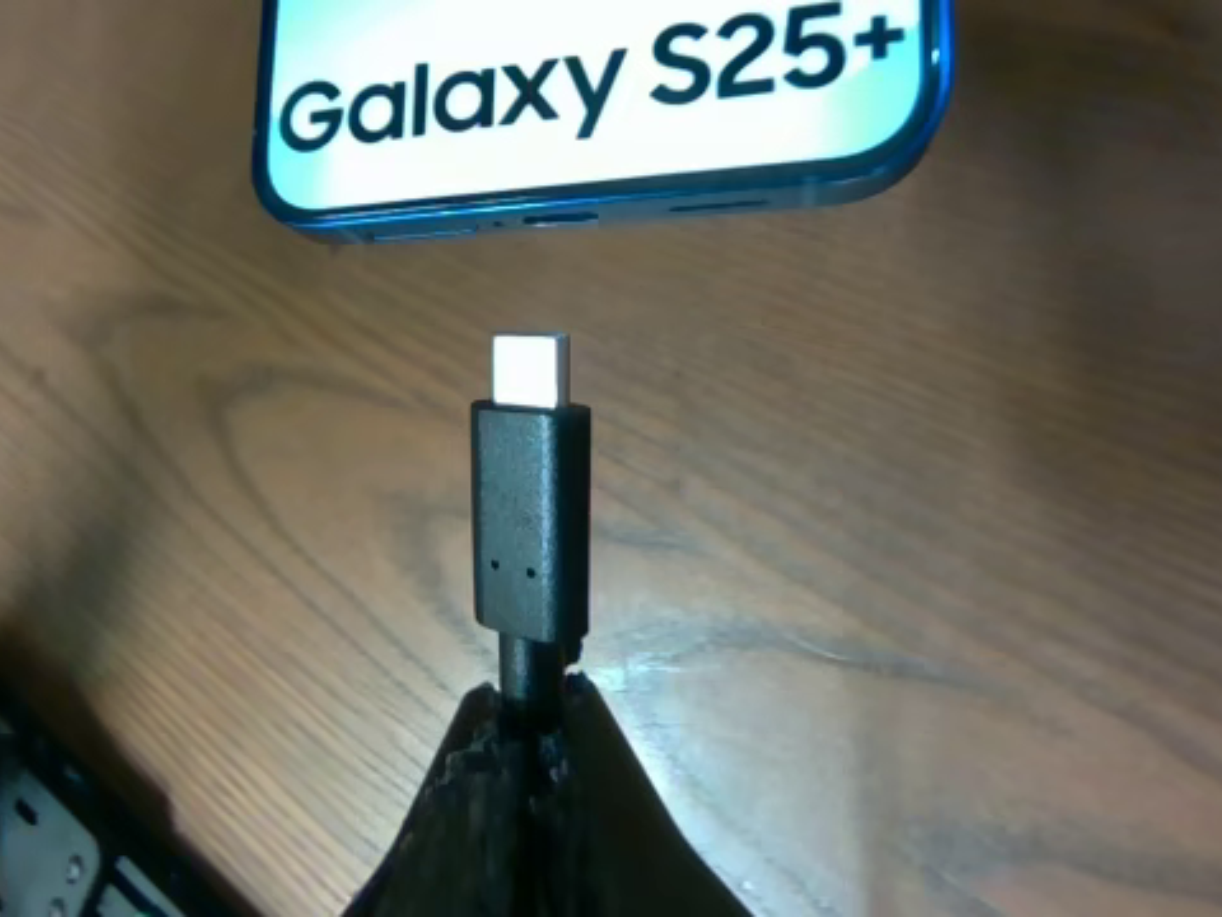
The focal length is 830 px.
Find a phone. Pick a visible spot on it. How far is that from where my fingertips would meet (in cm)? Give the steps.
Where the fingertips would meet: pixel (507, 758), depth ≈ 9.5 cm
Phone: pixel (469, 115), depth ≈ 8.9 cm
Ahead = object depth - fingertip depth = 8.9 - 9.5 = -0.6 cm
Right of the fingertips ≈ -0.4 cm
Down from the fingertips ≈ -7.1 cm
Straight-line distance = √(ahead² + right² + down²) = √((-0.6)² + (-0.4)² + (-7.1)²) = 7.1 cm
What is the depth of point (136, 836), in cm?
32.8
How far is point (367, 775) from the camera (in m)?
0.30
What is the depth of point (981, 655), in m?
0.22
